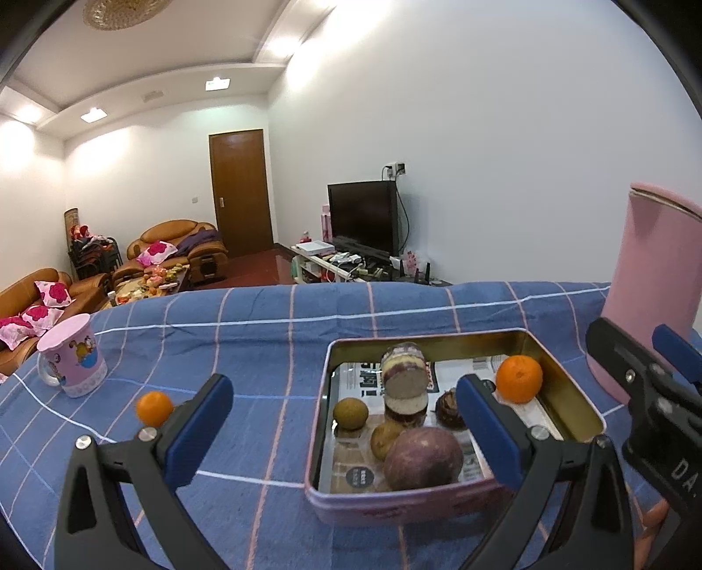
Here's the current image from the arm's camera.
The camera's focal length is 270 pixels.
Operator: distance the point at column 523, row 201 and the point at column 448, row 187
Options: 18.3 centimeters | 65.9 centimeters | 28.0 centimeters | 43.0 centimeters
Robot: 43.0 centimeters
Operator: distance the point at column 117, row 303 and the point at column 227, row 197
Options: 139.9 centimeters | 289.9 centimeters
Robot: 289.9 centimeters
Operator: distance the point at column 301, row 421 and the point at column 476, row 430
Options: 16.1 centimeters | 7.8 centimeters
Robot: 16.1 centimeters
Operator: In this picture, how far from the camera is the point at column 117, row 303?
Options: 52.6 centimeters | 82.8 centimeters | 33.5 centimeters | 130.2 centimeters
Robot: 130.2 centimeters
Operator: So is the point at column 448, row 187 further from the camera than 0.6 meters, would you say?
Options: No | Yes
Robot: Yes
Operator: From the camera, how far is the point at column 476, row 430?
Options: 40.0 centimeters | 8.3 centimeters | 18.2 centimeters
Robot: 8.3 centimeters
